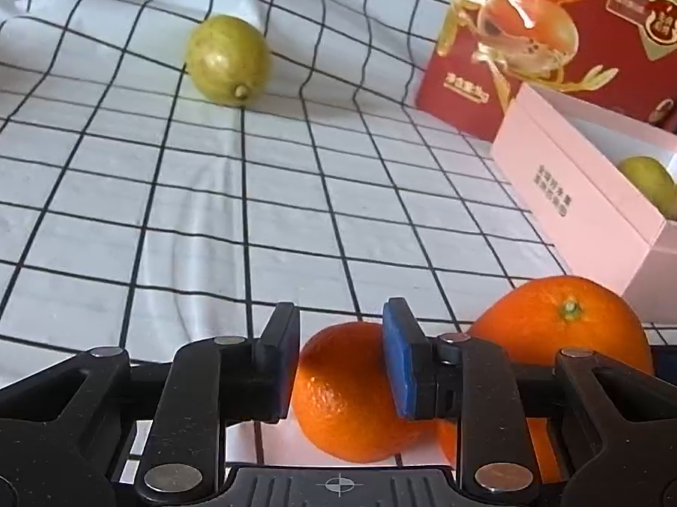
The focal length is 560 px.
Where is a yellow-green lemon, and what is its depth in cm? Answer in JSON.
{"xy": [228, 58], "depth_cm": 35.2}
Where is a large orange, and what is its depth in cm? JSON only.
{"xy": [560, 323], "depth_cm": 13.7}
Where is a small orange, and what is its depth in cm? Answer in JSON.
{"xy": [346, 398], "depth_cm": 14.0}
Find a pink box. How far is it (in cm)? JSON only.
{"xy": [620, 225], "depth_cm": 28.3}
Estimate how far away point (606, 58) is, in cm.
42.6
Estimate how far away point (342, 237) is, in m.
0.284
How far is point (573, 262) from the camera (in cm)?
31.7
